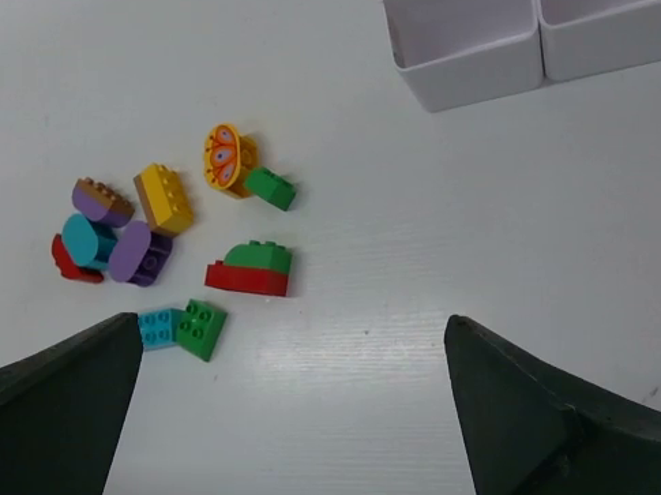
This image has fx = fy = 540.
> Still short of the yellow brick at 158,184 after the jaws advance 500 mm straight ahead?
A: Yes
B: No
B
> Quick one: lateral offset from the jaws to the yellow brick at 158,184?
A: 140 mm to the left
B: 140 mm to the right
A
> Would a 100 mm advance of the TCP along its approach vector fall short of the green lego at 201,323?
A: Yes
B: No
A
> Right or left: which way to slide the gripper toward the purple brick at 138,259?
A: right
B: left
B
